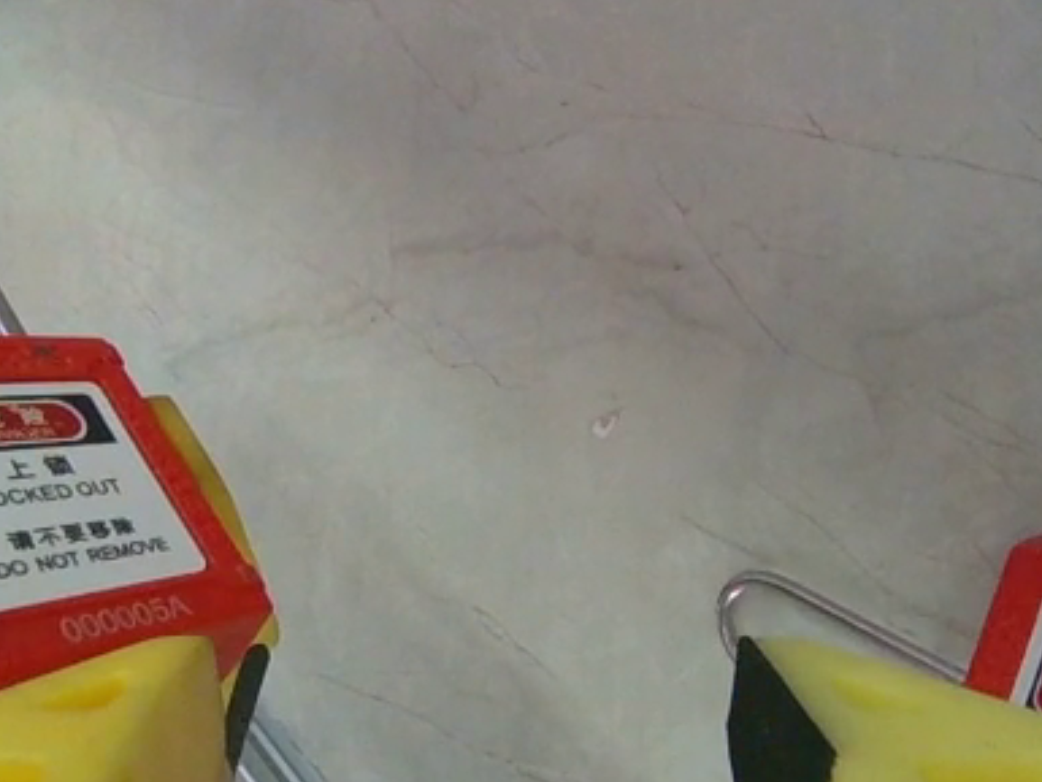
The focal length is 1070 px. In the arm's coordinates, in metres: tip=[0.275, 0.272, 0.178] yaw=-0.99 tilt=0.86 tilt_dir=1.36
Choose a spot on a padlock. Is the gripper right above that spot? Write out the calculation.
Padlock: at (25, 531)
Spot straight below the gripper: (986, 523)
Offset right in the image ≈ -0.040 m
Offset up in the image ≈ 0.013 m
Image right, in the arm's axes = (cos(yaw), sin(yaw)) = (cos(-0.99), sin(-0.99)) = (0.549, -0.836)
Image up, in the arm's axes = (-sin(yaw), cos(yaw)) = (0.836, 0.549)
Move = offset right × image right + offset up × image up = -0.040 × (0.549, -0.836) + 0.013 × (0.836, 0.549) = (-0.011, 0.041) m
Target = tip + move = (0.275, 0.272) + (-0.011, 0.041) = (0.264, 0.313) m
Distance to move = √((-0.011)² + 0.041²) = 0.042 m
Lined up (within 0.02 m)? 0.042 ≥ 0.02, so no
